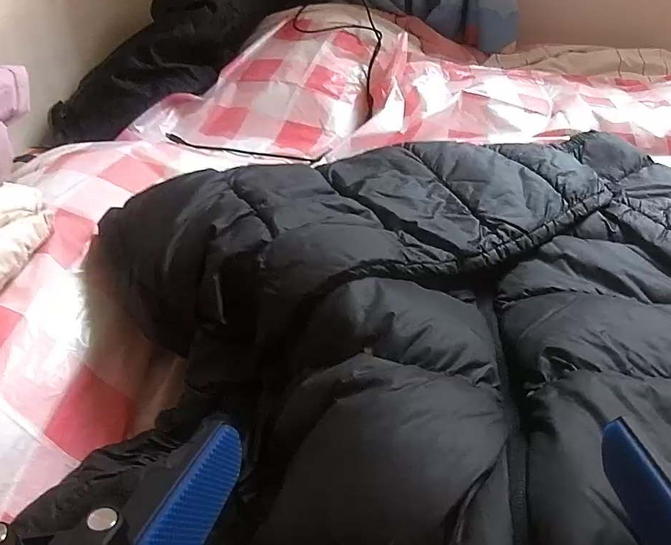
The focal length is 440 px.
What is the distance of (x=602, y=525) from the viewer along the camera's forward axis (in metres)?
0.109

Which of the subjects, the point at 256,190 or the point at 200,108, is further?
the point at 200,108

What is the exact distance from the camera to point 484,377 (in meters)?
0.221

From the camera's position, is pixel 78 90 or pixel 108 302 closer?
pixel 108 302

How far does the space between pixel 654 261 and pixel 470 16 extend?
0.782 metres

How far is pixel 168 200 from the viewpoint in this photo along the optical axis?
312 millimetres

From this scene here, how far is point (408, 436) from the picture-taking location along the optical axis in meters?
0.170

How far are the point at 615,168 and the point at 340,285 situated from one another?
0.439 metres

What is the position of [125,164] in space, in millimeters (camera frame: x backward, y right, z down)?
(-447, -239, -122)

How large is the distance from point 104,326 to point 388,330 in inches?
8.83

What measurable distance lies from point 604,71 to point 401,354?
0.853 meters

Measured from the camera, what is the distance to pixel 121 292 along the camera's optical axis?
0.297 m

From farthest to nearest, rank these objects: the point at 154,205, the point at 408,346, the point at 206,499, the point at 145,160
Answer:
1. the point at 145,160
2. the point at 154,205
3. the point at 408,346
4. the point at 206,499

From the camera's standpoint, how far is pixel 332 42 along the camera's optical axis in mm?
686

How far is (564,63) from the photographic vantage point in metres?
0.763

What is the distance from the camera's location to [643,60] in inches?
27.99

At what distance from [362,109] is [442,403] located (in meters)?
0.576

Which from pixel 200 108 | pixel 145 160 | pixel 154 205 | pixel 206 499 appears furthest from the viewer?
pixel 200 108

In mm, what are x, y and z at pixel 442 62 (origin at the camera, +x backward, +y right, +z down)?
(-747, 183, -398)

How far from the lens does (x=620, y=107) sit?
1.932 feet

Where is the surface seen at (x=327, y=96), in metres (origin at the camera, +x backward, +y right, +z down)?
(-0.651, -0.021, -0.273)

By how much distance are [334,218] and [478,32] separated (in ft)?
2.658

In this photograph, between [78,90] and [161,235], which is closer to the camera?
[161,235]
